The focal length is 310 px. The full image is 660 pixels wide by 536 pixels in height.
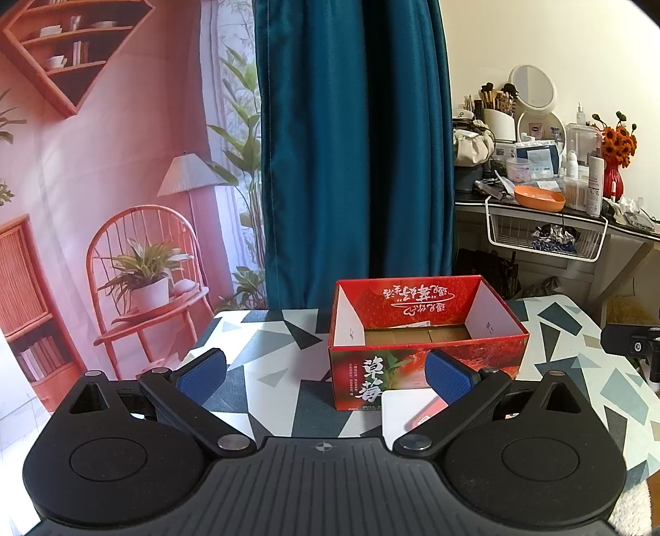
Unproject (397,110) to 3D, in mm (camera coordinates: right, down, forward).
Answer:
(152, -352, 568)

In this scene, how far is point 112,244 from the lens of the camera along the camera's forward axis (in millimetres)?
759

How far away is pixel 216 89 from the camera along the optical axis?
0.911 meters

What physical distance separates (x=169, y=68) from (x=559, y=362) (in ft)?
4.363

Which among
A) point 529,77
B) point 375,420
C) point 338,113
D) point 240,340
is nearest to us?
point 375,420

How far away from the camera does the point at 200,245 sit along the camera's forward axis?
1016mm

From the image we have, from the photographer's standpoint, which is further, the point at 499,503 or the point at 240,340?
the point at 240,340

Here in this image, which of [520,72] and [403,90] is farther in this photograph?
[520,72]

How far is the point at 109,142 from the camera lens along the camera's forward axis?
67.1cm

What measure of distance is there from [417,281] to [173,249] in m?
0.767

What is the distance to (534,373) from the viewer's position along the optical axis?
464 mm

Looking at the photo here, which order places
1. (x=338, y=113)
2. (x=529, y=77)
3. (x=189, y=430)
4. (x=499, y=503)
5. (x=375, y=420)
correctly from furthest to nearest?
(x=529, y=77) → (x=338, y=113) → (x=375, y=420) → (x=189, y=430) → (x=499, y=503)

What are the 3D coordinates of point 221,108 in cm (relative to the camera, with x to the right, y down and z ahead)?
(-37.0, -61.4, 95.2)

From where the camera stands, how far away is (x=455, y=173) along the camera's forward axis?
0.793 metres

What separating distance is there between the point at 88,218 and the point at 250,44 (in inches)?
35.45

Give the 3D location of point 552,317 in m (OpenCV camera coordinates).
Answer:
(0.573, 0.098, 0.614)

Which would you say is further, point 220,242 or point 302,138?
point 220,242

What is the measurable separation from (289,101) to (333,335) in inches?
17.33

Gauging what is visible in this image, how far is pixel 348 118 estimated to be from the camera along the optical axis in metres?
0.543

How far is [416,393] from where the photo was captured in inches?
16.51

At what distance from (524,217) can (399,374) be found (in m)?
0.582

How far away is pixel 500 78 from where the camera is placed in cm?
86.1

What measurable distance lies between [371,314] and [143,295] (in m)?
0.718
